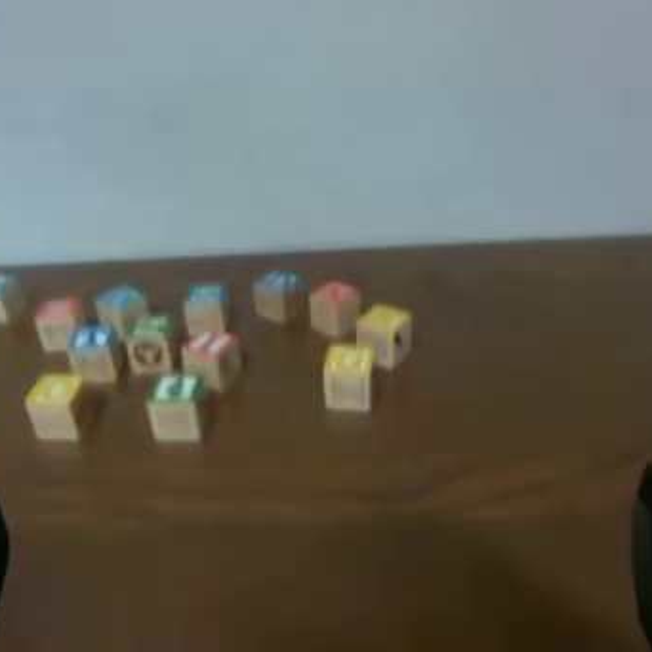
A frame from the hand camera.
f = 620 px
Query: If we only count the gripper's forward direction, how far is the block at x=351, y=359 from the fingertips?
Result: Approximately 27.9 centimetres
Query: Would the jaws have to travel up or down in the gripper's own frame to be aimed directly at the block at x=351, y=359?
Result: Down
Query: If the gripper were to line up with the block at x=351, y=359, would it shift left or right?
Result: Right
